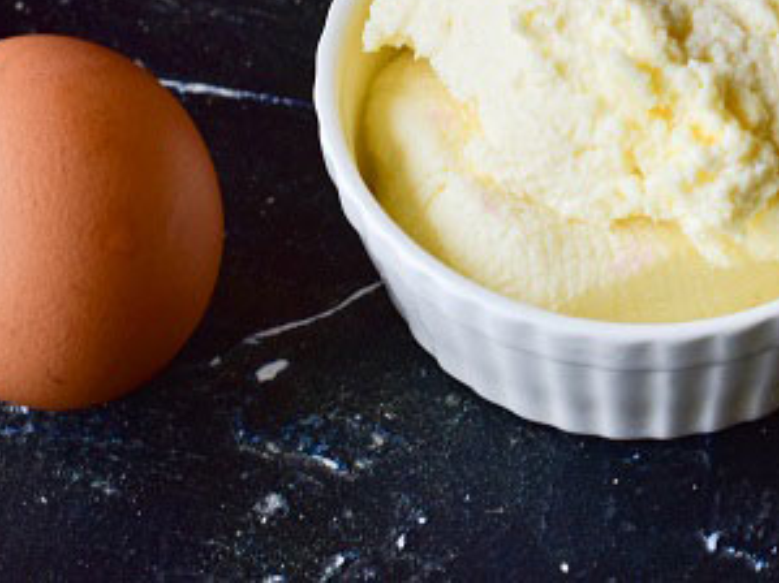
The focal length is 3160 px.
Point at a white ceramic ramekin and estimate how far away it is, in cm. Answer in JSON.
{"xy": [608, 350], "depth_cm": 42.7}
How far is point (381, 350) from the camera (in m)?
0.467
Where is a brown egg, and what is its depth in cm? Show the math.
Pixel: (50, 222)
Edges: (16, 40), (82, 404)
Apparent size = √((82 - 16)² + (404 - 40)²) = 370 px
Real size ≈ 5.0 cm
Distance from the camera = focal length × real size / apparent size = 3160 × 5.0 / 370 = 42.7 cm
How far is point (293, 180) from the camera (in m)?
0.488
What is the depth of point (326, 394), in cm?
46.1
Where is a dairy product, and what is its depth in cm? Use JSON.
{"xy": [647, 76], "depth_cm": 43.2}
